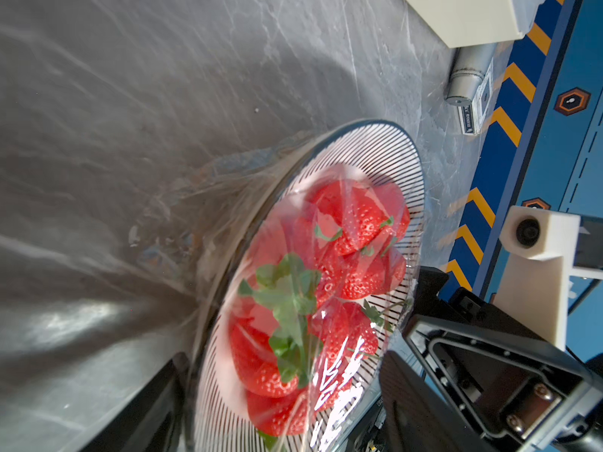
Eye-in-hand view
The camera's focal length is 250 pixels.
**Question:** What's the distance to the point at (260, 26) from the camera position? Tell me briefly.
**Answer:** About 10.4 cm.

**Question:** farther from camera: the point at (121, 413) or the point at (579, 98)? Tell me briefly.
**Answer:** Looks like the point at (579, 98).

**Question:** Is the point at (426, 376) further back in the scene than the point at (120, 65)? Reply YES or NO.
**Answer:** YES

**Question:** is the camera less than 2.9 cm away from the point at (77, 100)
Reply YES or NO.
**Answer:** NO

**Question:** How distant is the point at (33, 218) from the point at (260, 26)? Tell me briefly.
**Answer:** Roughly 10.3 cm.

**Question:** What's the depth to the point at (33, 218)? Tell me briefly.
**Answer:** About 6.7 cm from the camera.

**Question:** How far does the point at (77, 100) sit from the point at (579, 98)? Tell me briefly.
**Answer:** About 75.1 cm, straight-line.

